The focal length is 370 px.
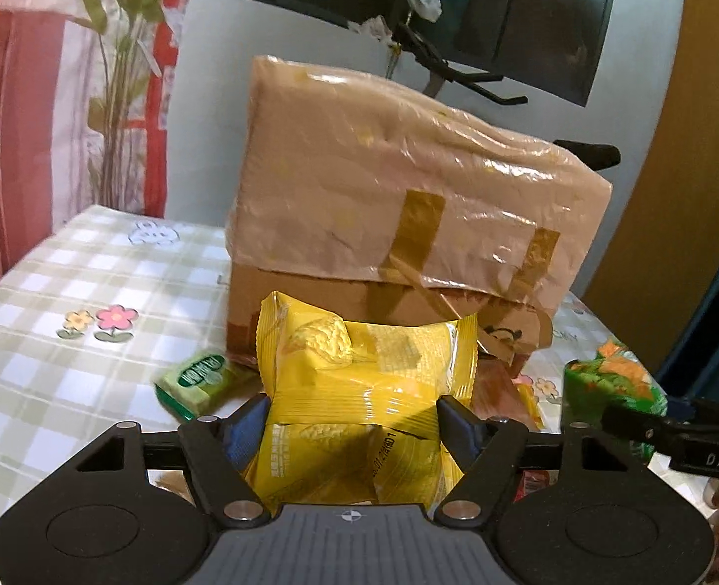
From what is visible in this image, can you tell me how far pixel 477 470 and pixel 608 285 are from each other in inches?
35.94

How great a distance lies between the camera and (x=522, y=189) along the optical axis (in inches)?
9.39

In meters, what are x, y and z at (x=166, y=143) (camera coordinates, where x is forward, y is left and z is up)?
(0.692, 0.421, 0.335)

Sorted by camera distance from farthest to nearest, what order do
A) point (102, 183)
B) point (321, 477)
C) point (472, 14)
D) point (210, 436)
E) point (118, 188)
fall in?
point (472, 14) → point (118, 188) → point (102, 183) → point (321, 477) → point (210, 436)

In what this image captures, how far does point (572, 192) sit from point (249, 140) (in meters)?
0.233

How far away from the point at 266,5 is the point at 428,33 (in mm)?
888

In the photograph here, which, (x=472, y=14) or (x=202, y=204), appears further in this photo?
(x=472, y=14)

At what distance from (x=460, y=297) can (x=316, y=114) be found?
6.68 inches

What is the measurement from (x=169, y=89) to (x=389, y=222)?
0.696 meters

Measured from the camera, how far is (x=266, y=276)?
249 millimetres

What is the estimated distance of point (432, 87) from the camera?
1.208 metres

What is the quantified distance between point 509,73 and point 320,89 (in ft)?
5.135

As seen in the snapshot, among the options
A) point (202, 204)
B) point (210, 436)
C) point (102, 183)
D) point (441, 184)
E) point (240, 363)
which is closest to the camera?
point (210, 436)

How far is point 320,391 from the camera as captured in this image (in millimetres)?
124

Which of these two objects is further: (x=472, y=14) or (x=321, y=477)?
(x=472, y=14)

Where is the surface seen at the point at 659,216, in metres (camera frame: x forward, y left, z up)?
(0.639, -0.697, 0.188)

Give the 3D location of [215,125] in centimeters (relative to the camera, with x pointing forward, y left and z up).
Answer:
(104.5, 45.9, 54.4)

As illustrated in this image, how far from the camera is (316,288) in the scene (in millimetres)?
260

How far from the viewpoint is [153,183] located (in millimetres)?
686

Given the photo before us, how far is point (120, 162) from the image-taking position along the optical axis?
0.548 m

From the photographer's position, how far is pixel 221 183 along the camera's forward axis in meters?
1.183

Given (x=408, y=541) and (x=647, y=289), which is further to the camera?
(x=647, y=289)

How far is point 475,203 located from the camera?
24.0 centimetres
